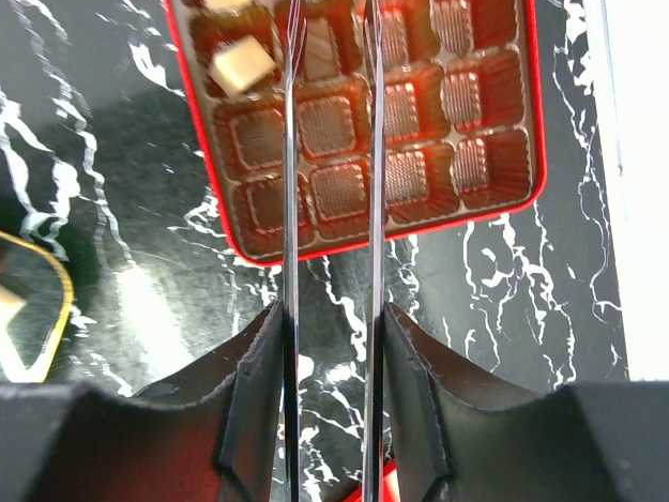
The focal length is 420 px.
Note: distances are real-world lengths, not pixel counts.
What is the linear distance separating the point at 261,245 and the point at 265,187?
42 mm

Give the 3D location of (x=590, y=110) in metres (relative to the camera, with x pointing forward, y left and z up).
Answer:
(0.290, -0.179, 0.098)

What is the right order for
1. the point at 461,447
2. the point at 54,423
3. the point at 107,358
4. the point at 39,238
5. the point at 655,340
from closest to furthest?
the point at 54,423 < the point at 461,447 < the point at 39,238 < the point at 107,358 < the point at 655,340

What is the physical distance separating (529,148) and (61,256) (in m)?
0.30

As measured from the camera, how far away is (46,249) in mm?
273

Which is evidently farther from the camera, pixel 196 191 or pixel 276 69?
pixel 196 191

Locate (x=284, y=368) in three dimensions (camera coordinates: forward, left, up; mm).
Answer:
(133, 16, -38)

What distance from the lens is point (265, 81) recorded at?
245 millimetres

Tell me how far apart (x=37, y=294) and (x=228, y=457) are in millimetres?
273

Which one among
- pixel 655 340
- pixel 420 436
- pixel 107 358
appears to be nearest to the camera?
pixel 420 436

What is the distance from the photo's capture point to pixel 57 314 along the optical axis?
0.28m

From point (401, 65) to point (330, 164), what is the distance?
7.3 centimetres

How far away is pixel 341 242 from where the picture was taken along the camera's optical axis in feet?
0.78

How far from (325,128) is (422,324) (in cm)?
15.8

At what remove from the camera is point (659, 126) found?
0.30m

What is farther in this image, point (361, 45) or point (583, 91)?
point (583, 91)

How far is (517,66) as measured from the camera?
0.23m

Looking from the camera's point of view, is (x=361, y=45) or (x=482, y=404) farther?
(x=361, y=45)

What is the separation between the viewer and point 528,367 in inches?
13.06

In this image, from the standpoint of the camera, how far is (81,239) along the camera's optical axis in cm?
27.4

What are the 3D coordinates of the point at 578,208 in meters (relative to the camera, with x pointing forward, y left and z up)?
(0.306, -0.180, 0.032)

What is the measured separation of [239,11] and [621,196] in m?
0.29

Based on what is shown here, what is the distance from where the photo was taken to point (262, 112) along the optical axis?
0.26 m
